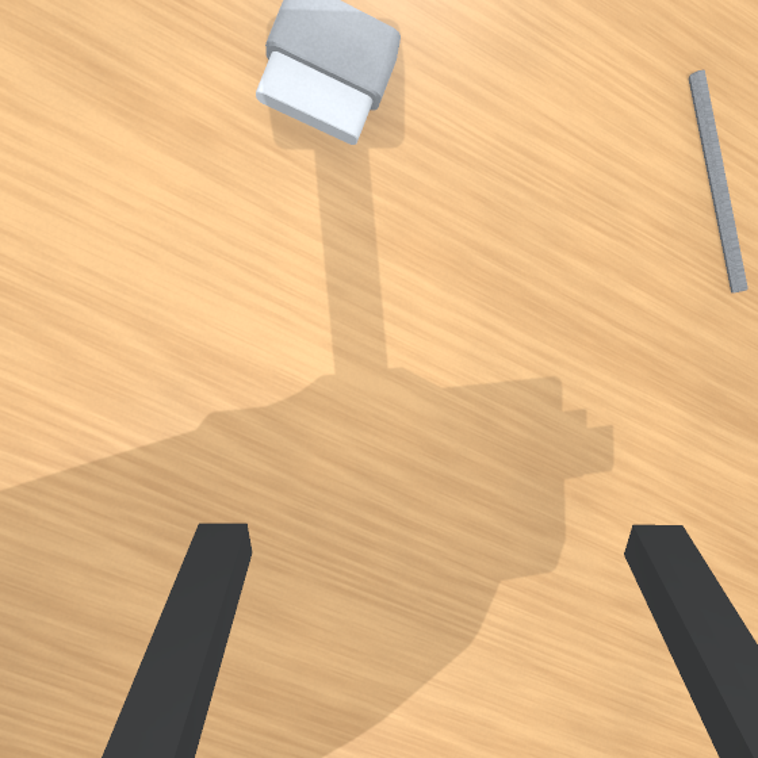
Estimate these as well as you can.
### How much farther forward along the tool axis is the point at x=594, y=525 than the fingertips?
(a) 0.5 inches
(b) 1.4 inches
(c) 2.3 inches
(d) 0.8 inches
(b) 1.4 inches

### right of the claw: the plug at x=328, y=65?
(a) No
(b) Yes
(a) No

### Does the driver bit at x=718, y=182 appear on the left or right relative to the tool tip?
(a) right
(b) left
(a) right

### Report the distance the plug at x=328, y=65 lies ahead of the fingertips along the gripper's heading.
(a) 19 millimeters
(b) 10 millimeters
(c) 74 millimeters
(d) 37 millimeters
(c) 74 millimeters

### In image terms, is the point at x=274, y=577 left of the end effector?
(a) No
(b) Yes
(b) Yes

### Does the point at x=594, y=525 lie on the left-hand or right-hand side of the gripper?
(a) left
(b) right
(b) right

